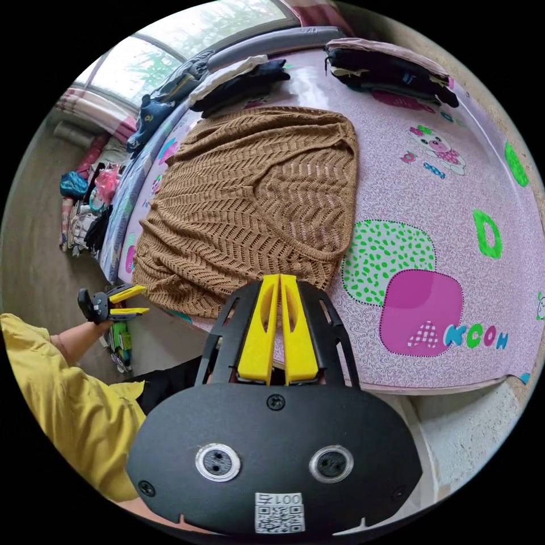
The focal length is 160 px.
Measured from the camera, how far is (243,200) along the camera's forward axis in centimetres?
30.6

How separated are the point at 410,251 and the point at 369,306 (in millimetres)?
108

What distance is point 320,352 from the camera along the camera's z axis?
0.065m

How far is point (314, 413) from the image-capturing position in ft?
0.132

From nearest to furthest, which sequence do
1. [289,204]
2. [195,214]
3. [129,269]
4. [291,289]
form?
[291,289]
[289,204]
[195,214]
[129,269]

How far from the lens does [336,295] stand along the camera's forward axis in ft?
0.749

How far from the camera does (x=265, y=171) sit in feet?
0.955

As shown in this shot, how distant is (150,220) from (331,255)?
2.070 ft

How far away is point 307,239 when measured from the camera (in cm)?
25.1

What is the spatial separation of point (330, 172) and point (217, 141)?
372 mm

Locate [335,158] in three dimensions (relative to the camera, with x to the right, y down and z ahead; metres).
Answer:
(0.116, -0.226, 0.241)

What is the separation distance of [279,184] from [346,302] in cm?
24.3

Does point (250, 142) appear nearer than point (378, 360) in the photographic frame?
No

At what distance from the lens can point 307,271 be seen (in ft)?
0.802

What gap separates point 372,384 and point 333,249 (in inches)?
8.81

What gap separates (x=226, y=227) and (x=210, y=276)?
0.108 m

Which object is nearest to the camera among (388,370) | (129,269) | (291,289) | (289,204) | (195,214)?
(291,289)

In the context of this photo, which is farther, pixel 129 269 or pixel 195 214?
pixel 129 269

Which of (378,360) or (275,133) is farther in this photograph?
(275,133)

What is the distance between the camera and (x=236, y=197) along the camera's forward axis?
313 millimetres

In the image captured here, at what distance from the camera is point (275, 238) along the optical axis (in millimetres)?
273

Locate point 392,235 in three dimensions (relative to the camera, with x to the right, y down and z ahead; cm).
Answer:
(18.0, -6.4, 20.0)

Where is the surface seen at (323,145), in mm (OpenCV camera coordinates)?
(100, -266, 249)
